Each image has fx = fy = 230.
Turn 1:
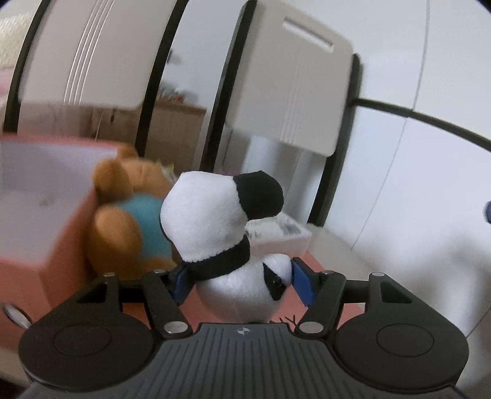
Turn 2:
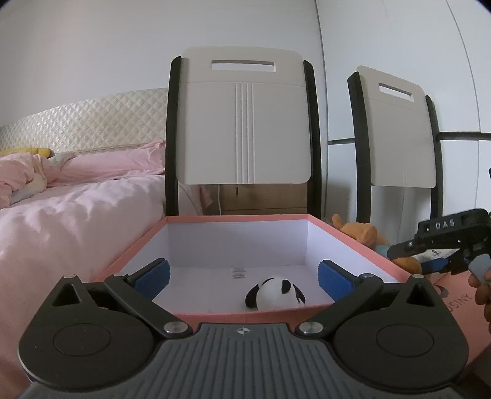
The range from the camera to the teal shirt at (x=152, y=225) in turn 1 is 0.175 m.
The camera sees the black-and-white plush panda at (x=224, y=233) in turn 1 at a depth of 0.114 m.
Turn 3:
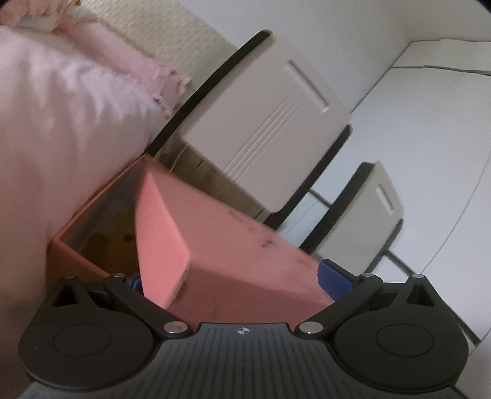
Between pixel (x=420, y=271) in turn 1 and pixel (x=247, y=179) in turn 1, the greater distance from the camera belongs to pixel (x=420, y=271) in turn 1.
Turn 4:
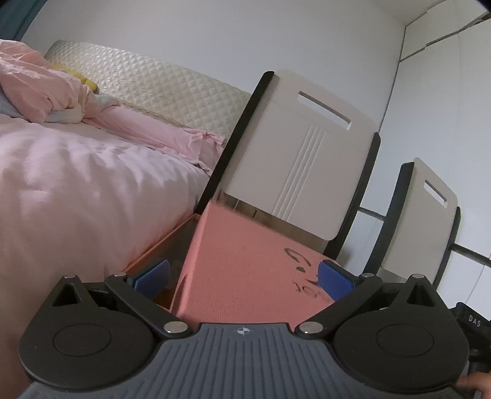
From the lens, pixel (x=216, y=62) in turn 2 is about 0.463 m away.
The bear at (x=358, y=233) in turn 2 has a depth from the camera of 0.292 m.
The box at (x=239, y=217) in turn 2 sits 0.473 m from the camera.
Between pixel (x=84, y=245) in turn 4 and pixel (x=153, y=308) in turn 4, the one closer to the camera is pixel (x=153, y=308) in turn 4.
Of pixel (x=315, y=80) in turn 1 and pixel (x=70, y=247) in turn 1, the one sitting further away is pixel (x=315, y=80) in turn 1.
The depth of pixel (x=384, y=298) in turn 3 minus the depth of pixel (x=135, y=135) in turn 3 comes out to -0.233 m.
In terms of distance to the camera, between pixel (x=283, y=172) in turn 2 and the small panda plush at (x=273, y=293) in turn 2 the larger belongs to pixel (x=283, y=172) in turn 2.
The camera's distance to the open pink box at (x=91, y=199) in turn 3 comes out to 0.158 m.
